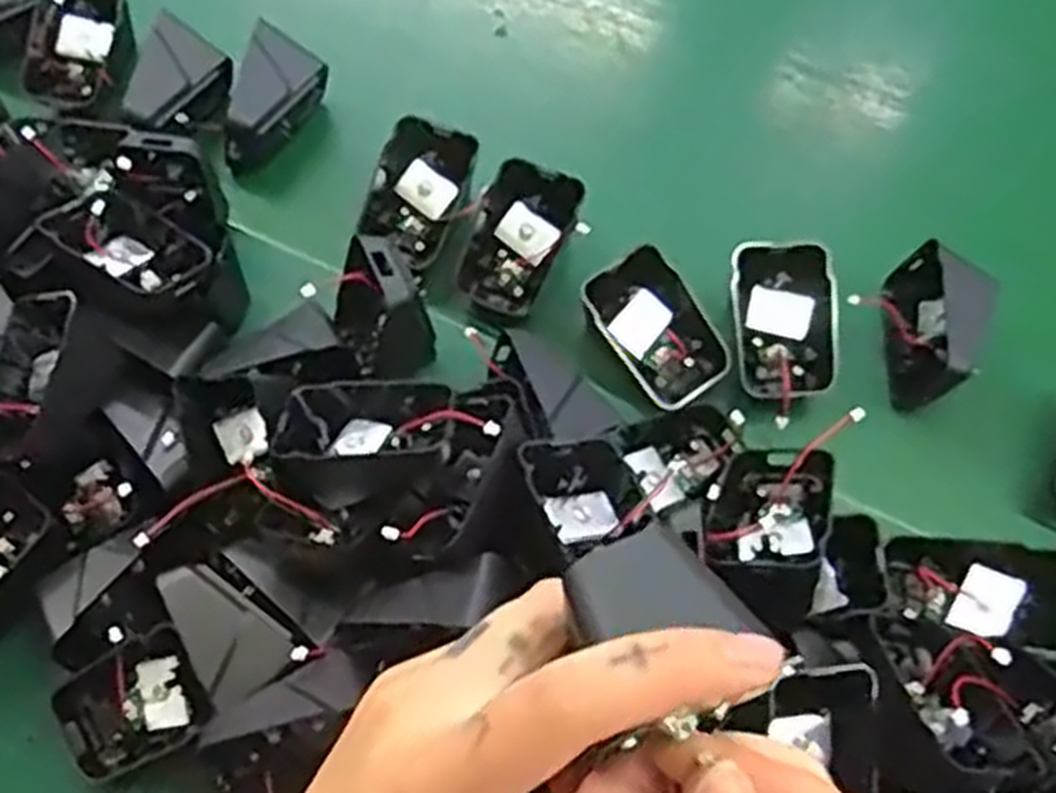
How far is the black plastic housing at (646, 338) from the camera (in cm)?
47.9
